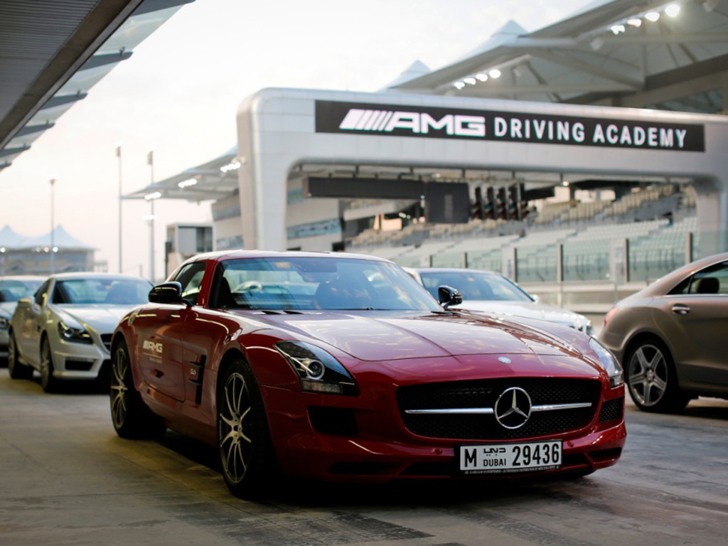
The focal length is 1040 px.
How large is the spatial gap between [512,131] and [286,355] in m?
26.5

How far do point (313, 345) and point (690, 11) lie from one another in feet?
136

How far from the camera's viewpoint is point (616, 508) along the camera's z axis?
5312mm

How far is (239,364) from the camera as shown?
18.8 feet

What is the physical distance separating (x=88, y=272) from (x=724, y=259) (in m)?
8.60

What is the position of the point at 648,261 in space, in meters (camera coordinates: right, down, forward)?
(8.72, -0.34, 31.97)

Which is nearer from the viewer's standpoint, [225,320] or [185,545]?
[185,545]

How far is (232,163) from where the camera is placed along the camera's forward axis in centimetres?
4578

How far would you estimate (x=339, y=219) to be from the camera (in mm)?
67625

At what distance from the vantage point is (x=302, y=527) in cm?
487

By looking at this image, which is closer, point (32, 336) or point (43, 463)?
point (43, 463)

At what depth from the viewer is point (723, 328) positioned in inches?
355

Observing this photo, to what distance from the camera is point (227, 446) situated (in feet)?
19.0

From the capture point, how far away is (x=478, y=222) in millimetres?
61250

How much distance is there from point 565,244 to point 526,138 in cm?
481

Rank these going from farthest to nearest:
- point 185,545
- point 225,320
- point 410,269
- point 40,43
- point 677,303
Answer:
point 410,269
point 40,43
point 677,303
point 225,320
point 185,545

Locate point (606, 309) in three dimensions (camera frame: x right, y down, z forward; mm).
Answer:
(7673, 1160, 33094)

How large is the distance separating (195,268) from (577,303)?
1100 inches

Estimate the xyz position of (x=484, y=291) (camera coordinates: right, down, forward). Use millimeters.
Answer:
(1641, 247, 14219)

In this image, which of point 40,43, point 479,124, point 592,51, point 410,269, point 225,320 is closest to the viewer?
point 225,320

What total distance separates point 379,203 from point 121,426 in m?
56.0

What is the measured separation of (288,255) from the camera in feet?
23.5
